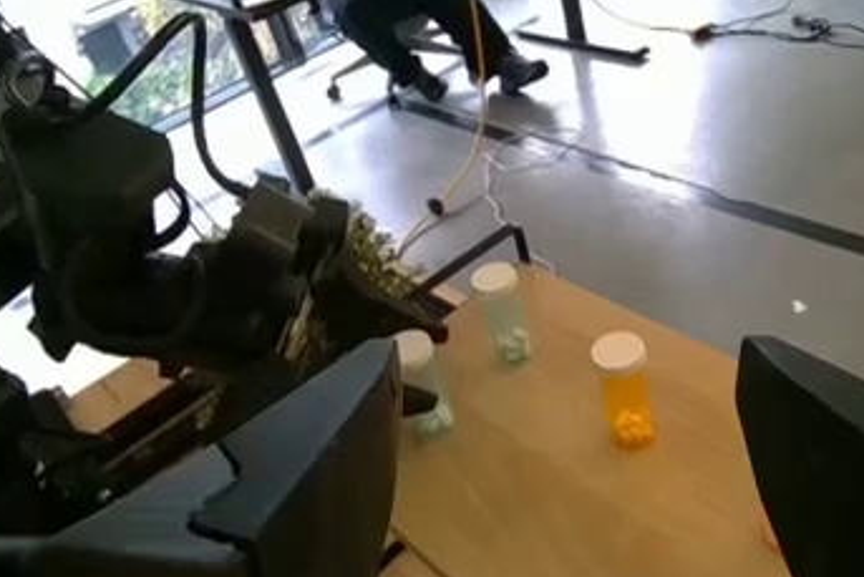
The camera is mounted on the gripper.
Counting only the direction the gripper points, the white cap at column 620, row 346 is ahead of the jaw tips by 26.2 centimeters.
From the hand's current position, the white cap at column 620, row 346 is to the right.
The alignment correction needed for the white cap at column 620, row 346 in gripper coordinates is 4.6 centimeters right and 14.0 centimeters down.
